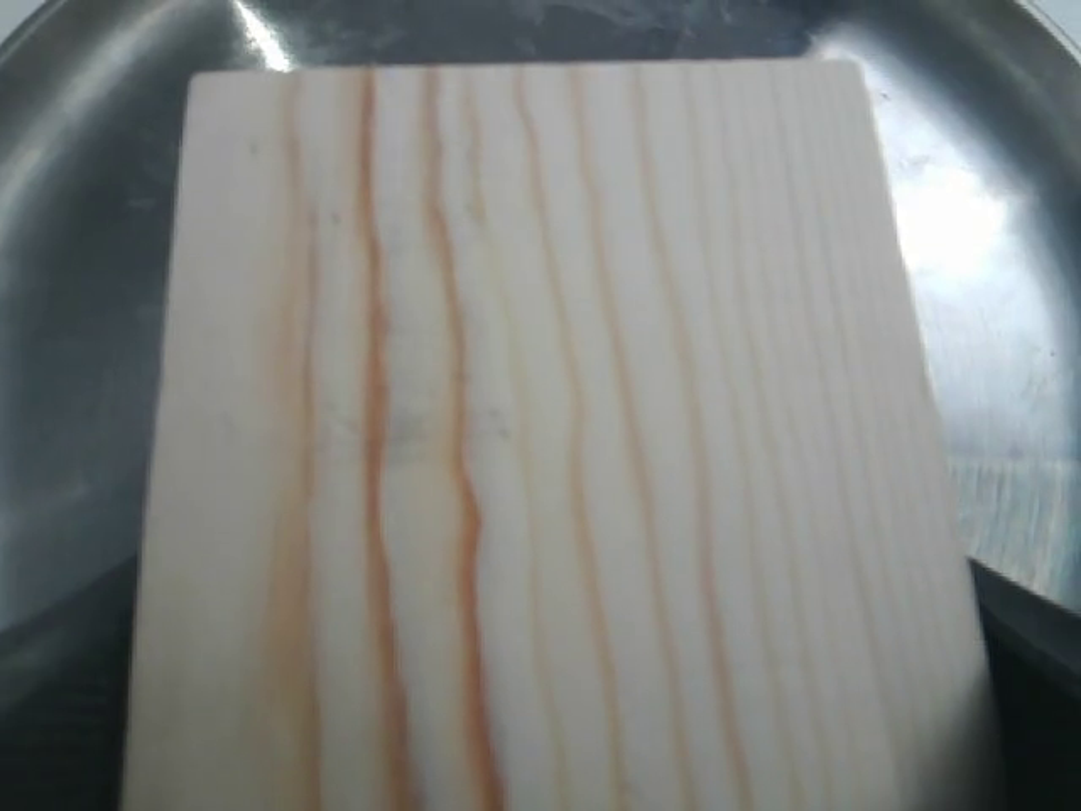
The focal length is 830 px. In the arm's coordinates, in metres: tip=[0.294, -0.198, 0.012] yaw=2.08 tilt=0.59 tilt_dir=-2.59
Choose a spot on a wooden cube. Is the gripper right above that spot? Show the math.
Wooden cube: at (543, 457)
Going straight down, the gripper lands at: (548, 589)
Gap right in the picture ≈ -0.001 m
Gap up in the picture ≈ 0.013 m
Picture right, in the arm's axes = (cos(yaw), sin(yaw)) = (cos(2.08), sin(2.08)) = (-0.487, 0.873)
Picture up, in the arm's axes = (-sin(yaw), cos(yaw)) = (-0.873, -0.487)
Move = gap right × picture right + gap up × picture up = -0.001 × (-0.487, 0.873) + 0.013 × (-0.873, -0.487) = (-0.011, -0.007) m
Goal = tip + move = (0.294, -0.198) + (-0.011, -0.007) = (0.283, -0.205) m
Length of the move = √((-0.011)² + (-0.007)²) = 0.013 m
Lined up (within 0.02 m)? 0.013 < 0.02, so yes
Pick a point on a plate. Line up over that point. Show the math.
Plate: at (997, 337)
Going straight down, the gripper lands at: (548, 589)
Gap right in the picture ≈ 0.085 m
Gap up in the picture ≈ 0.046 m
Picture right, in the arm's axes = (cos(yaw), sin(yaw)) = (cos(2.08), sin(2.08)) = (-0.487, 0.873)
Picture up, in the arm's axes = (-sin(yaw), cos(yaw)) = (-0.873, -0.487)
Move = gap right × picture right + gap up × picture up = 0.085 × (-0.487, 0.873) + 0.046 × (-0.873, -0.487) = (-0.082, 0.052) m
Goal = tip + move = (0.294, -0.198) + (-0.082, 0.052) = (0.212, -0.146) m
Length of the move = √((-0.082)² + 0.052²) = 0.097 m
Lined up before moving (within 0.02 m)? 0.097 ≥ 0.02, so no
